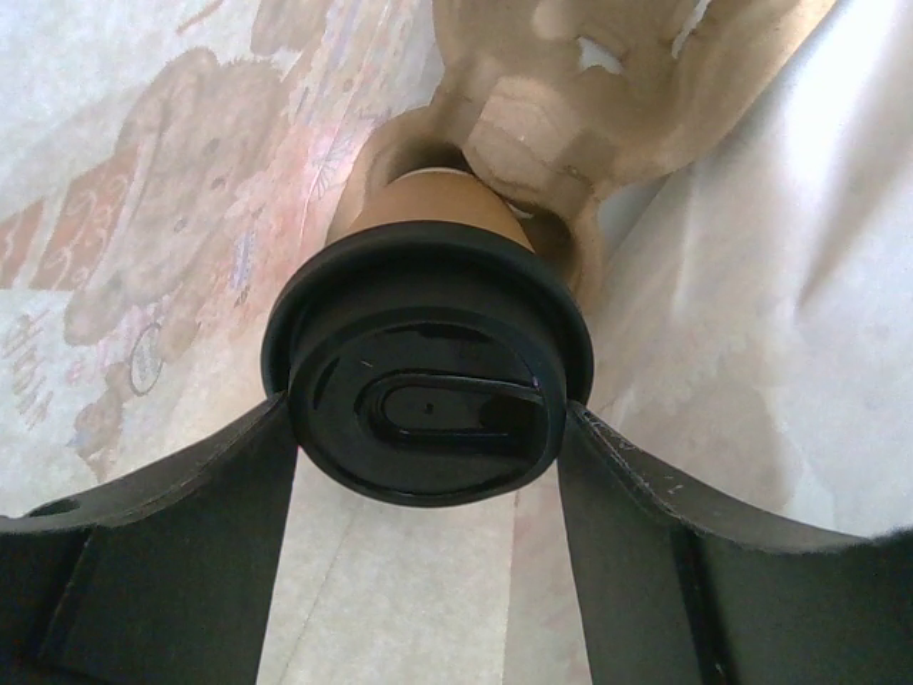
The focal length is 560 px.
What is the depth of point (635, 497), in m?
0.09
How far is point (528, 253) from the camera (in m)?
0.14
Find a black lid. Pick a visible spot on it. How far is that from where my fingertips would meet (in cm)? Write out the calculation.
Where the fingertips would meet: at (432, 412), depth ≈ 14.9 cm
Black lid: at (430, 353), depth ≈ 13.1 cm
Forward = object depth − fingertip depth = 13.1 − 14.9 = -1.8 cm
Right of the fingertips ≈ 0.0 cm
Down from the fingertips ≈ -1.6 cm
Total distance = √(forward² + right² + down²) = √((-1.8)² + 0.0² + (-1.6)²) = 2.4 cm
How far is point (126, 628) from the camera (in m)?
0.07
